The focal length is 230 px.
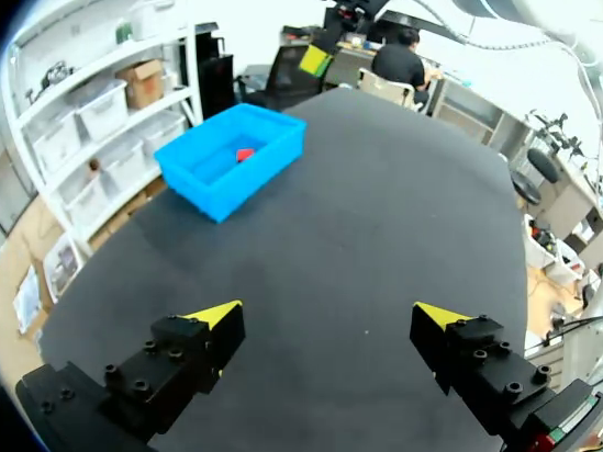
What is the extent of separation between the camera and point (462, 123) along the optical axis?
6.620 feet

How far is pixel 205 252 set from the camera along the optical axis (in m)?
0.294

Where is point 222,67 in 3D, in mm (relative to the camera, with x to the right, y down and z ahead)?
(-613, -1138, 1331)

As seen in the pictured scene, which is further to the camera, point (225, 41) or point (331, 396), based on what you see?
point (225, 41)

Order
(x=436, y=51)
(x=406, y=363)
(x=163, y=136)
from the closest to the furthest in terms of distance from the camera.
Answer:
(x=406, y=363) < (x=163, y=136) < (x=436, y=51)

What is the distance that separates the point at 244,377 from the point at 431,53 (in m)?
3.102

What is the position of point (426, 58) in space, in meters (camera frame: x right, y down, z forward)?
(1.407, -1.982, 1.893)

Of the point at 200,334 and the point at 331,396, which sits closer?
the point at 200,334

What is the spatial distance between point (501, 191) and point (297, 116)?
1.933 feet

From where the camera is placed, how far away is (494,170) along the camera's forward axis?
504 mm

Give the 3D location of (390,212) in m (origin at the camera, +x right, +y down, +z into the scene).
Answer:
(0.146, -0.022, 0.362)

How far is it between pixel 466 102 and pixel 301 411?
3.021 m

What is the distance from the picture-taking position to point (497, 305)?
252mm

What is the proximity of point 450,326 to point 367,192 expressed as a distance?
1.111ft

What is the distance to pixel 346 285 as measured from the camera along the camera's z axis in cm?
27.7

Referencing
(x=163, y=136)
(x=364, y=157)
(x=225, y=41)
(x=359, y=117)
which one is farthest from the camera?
(x=225, y=41)

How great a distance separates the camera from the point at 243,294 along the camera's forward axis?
262 millimetres

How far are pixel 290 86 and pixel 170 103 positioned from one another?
0.739 metres

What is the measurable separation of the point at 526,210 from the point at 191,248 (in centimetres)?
210.6

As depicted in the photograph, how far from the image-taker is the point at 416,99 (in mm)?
1574

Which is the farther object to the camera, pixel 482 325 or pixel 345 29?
pixel 345 29

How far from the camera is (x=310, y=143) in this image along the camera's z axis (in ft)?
1.563

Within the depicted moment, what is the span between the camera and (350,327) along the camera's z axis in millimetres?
244
